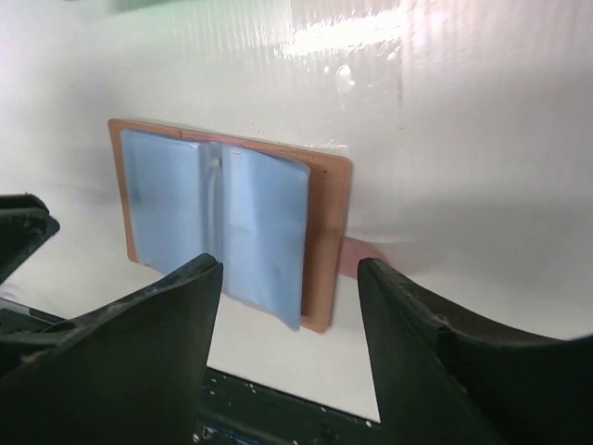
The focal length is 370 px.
[request] Which is nearer to us in this shot, point x=296, y=405 or point x=175, y=70?
[reply] point x=175, y=70
[request] Range to point x=141, y=407?
[reply] approx. 7.8 centimetres
[request] camera to point x=427, y=363 distance pls
[reply] approx. 7.8 centimetres
[request] Length of the straight line joining point x=427, y=363 and point x=94, y=291?
[reply] approx. 29.4 centimetres
[request] Camera-wise, point x=66, y=428 or point x=94, y=291, which is closer?
[reply] point x=66, y=428
[request] How much distance separates the camera from point x=463, y=182?
[reply] approx. 15.4 centimetres
